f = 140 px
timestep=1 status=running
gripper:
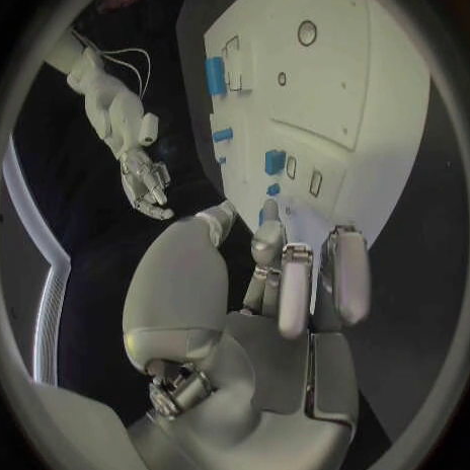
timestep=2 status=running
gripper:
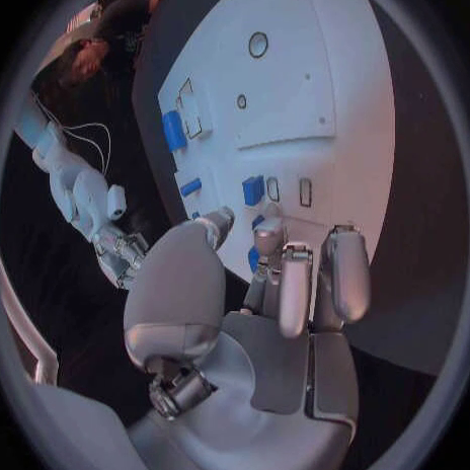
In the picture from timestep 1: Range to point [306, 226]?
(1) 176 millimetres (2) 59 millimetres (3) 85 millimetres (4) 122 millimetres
1
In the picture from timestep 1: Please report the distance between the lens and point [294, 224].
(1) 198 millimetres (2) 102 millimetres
1
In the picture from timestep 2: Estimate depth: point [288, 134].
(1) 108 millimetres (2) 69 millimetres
1
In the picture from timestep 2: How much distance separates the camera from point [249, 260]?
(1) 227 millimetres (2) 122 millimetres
1
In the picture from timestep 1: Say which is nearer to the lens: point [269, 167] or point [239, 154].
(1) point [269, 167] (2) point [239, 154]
1
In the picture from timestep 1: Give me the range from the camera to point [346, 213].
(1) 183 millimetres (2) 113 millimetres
2
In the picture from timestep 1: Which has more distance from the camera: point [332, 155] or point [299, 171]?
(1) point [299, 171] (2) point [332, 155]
1
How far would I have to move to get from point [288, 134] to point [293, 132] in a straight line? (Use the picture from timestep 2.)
5 millimetres
